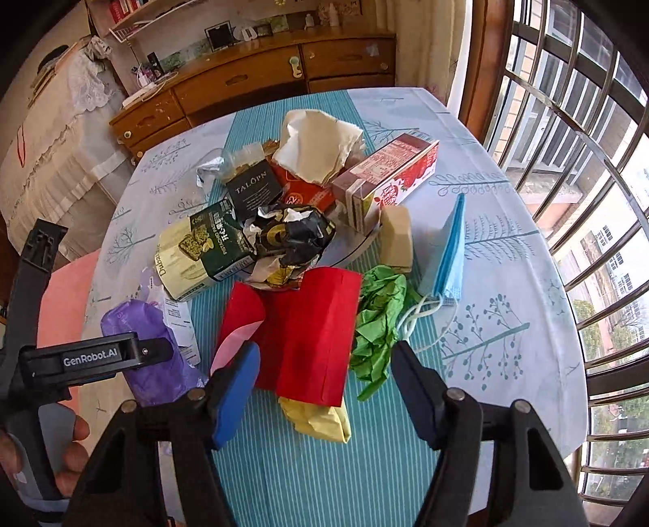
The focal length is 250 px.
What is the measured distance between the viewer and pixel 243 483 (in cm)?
15.3

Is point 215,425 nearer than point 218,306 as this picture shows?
Yes

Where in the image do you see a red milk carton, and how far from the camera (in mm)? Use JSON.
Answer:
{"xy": [389, 174], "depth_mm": 202}

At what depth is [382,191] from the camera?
204 millimetres

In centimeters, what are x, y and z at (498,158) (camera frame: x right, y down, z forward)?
(61.8, -43.2, 65.0)

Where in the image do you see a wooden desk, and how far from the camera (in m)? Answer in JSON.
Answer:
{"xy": [251, 80], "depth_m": 0.650}

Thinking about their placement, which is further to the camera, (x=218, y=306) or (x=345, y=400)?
(x=218, y=306)

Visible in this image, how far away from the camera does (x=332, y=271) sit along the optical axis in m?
0.16

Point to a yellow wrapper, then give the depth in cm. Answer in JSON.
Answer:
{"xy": [321, 417], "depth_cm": 13.5}

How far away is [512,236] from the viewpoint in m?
0.22

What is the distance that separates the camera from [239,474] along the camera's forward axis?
15.7cm

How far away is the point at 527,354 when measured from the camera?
16.9 centimetres

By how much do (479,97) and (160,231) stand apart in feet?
3.02

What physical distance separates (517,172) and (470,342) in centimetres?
120.1

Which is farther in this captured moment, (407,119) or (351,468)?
(407,119)

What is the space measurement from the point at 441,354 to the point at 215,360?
18.3 centimetres

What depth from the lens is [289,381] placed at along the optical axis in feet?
0.46

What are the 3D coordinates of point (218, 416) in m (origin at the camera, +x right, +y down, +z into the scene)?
(-0.034, 0.044, 0.065)

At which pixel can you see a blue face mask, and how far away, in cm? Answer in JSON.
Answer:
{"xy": [450, 259], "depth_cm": 16.9}

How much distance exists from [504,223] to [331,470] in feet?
1.01

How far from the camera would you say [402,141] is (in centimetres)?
22.4

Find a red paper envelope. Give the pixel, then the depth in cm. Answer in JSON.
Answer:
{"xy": [308, 331], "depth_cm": 14.9}
